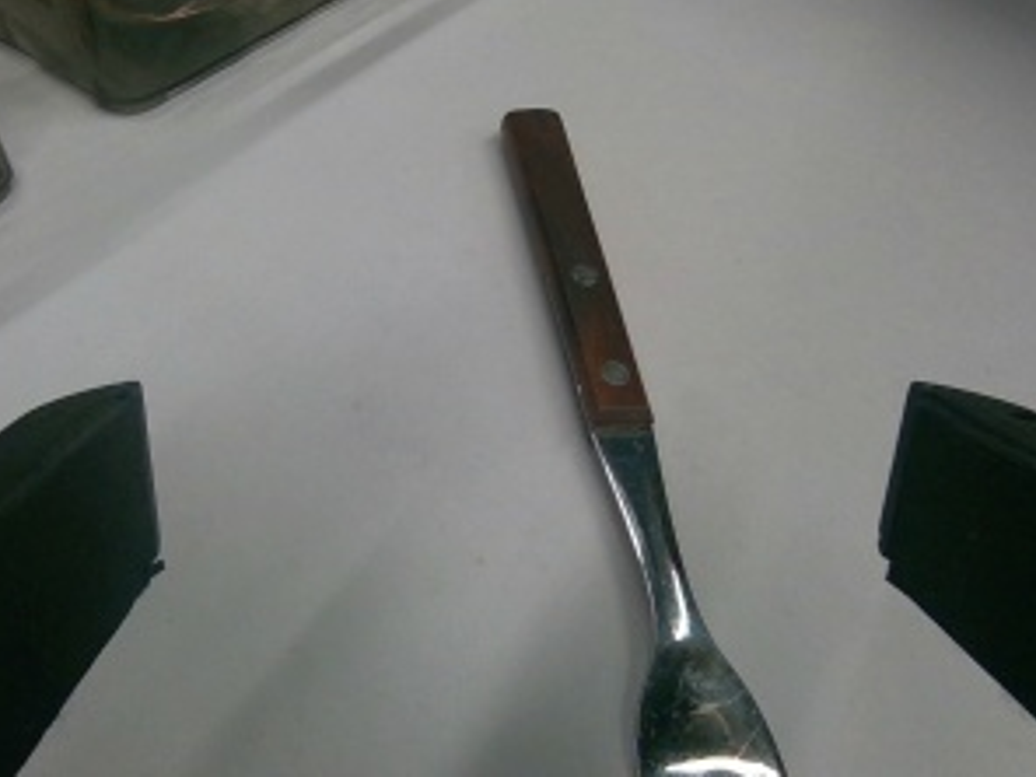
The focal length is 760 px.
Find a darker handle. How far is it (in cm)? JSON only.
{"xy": [544, 166], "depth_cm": 18.8}
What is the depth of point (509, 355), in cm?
16.6
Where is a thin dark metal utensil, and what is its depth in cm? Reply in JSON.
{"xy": [701, 729], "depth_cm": 11.9}
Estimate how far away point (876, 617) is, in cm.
13.9
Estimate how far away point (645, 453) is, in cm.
14.6
